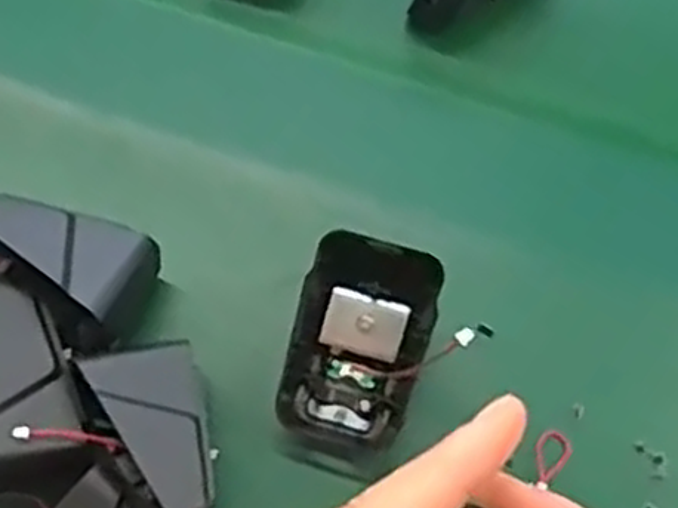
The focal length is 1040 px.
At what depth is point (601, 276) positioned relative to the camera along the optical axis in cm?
42.5

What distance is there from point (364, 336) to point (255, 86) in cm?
12.6

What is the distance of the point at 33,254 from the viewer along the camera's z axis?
1.137ft

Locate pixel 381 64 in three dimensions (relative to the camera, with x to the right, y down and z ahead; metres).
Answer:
(0.017, -0.077, 0.431)

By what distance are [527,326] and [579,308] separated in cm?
2.2

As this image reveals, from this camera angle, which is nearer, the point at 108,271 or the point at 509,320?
the point at 108,271

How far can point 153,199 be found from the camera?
41.1 cm

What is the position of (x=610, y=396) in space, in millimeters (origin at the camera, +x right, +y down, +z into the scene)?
(112, 59, 424)

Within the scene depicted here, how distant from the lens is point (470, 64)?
1.414 ft

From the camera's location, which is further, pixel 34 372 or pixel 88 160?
pixel 88 160

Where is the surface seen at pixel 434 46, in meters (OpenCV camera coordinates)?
(0.039, -0.084, 0.432)

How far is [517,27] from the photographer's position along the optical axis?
0.437 m

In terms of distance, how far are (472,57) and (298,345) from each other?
0.505ft

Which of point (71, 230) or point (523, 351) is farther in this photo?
point (523, 351)

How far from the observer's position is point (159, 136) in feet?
1.384

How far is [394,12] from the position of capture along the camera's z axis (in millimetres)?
435

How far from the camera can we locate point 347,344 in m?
0.360

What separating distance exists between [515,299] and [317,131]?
4.23 inches

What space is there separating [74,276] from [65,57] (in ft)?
0.387

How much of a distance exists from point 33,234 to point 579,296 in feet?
0.712

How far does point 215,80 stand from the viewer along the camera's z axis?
42.8 centimetres
